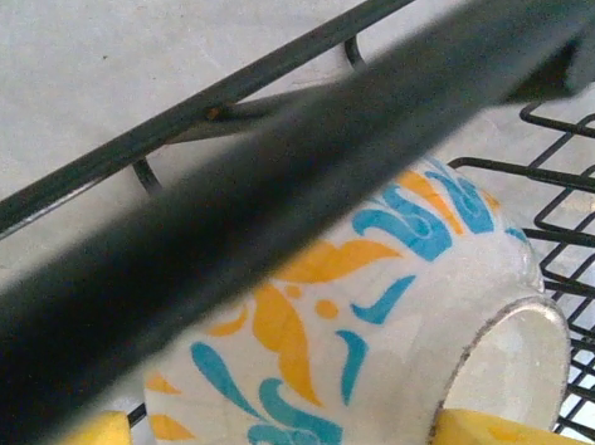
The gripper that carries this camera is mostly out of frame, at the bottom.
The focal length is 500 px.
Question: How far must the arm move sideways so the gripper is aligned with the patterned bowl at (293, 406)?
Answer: 0.2 centimetres right

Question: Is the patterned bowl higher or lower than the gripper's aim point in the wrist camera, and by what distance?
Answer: 1.1 centimetres up

